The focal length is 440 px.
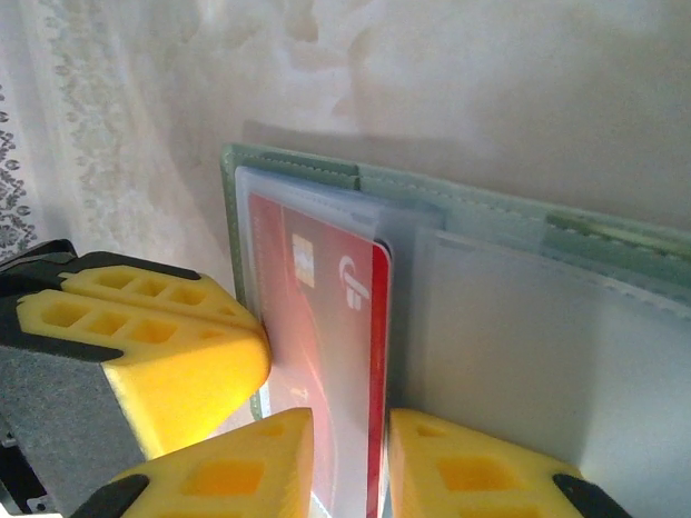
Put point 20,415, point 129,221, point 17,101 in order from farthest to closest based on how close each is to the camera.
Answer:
point 17,101
point 129,221
point 20,415

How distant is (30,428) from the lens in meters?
0.106

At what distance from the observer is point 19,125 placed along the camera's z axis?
56.7 cm

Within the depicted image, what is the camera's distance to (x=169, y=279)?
0.139 m

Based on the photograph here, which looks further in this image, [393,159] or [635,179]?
[393,159]

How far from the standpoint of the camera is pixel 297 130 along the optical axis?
0.116 metres

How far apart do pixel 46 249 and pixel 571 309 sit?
6.98 inches

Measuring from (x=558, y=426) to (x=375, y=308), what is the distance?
36 mm

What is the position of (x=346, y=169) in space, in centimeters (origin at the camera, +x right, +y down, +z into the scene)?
(0.0, -2.1, 10.2)

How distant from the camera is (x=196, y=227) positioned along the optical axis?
0.624 ft

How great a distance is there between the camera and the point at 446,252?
81 mm

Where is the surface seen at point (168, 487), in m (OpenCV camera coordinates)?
(-0.025, 0.032, 0.061)

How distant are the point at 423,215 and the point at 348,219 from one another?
0.045ft

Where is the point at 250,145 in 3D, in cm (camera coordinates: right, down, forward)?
(-2.9, -3.5, 13.6)

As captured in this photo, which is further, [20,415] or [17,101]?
[17,101]

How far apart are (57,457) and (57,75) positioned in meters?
0.414

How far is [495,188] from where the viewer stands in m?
0.073

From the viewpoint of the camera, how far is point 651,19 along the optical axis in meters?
0.052

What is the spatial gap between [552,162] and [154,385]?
96mm

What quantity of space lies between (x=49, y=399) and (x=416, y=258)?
0.092 m

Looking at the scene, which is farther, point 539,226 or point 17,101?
point 17,101

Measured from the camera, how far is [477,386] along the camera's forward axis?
0.082 m

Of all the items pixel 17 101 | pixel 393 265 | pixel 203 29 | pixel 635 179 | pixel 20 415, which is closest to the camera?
pixel 635 179
